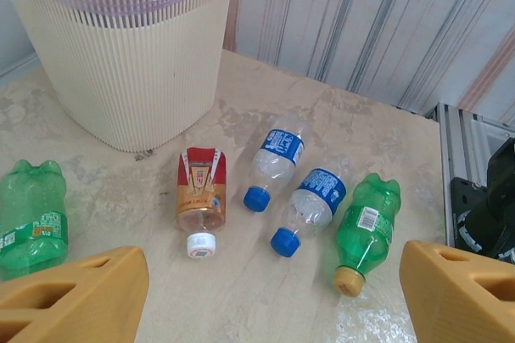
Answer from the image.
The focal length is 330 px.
> Quick check: fingertips to the green bottle at x=365, y=233, along the approach axis, how far? (Unit: centimetres) A rough figure will do. Number only.
22
> Tell me the sideways offset of the label at x=321, y=182 relative to the end effector. (Unit: centimetres) A rough figure will do. Number only. Positive means right.
6
> I need to line up with the cream ribbed bin at x=132, y=75. How far sideways? (Unit: centimetres) A rough figure will do. Number only. Positive means right.
-15
> does the tool need to go right to center on the green bottle at x=365, y=233
Yes.
> Please report the distance between the lens and the label at x=321, y=182. (Unit: centimetres) A rough figure will do. Number only.
41
> Estimate how much forward motion is left before the fingertips come level with the cream ribbed bin at x=132, y=75. (Unit: centimetres) A rough figure will do. Number only.
28
